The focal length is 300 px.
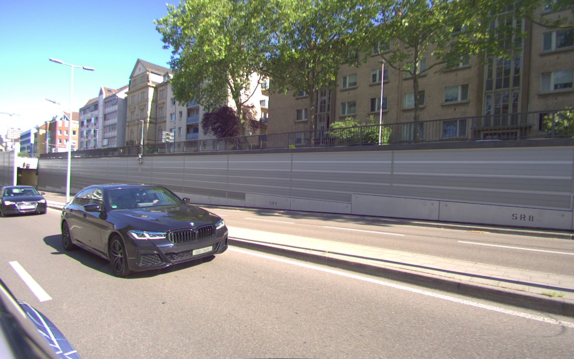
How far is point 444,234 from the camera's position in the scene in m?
9.89

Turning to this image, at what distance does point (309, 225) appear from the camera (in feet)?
38.4

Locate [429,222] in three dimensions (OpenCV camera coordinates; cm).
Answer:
(604, 177, 1228)

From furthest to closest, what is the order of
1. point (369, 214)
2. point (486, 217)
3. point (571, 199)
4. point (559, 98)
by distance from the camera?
1. point (559, 98)
2. point (369, 214)
3. point (486, 217)
4. point (571, 199)

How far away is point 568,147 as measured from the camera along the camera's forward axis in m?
9.77

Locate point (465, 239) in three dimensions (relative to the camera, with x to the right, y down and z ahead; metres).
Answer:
(5.38, 1.75, 8.78)

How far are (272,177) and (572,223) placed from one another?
1350 cm

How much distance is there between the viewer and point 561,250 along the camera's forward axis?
7.03m

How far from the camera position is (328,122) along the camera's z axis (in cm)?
3590

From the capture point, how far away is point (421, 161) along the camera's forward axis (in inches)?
503

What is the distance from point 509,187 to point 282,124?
28.4m

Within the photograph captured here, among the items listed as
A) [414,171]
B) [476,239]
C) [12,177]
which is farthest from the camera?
[12,177]

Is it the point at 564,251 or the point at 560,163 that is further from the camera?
the point at 560,163

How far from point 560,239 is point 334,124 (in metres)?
24.1

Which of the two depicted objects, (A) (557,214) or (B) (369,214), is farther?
(B) (369,214)

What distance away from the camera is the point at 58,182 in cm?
5351

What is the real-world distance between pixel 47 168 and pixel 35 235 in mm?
64556

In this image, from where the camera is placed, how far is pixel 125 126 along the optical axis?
7112 centimetres

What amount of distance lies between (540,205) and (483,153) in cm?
245

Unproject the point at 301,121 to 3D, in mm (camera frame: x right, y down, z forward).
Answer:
(2237, -6680, 35724)

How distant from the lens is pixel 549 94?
20.5 metres

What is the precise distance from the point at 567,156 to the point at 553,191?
3.90ft

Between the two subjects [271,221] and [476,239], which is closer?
[476,239]
